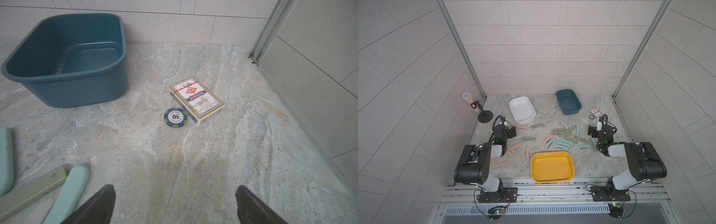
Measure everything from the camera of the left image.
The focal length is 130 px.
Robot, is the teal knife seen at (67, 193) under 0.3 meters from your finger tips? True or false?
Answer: true
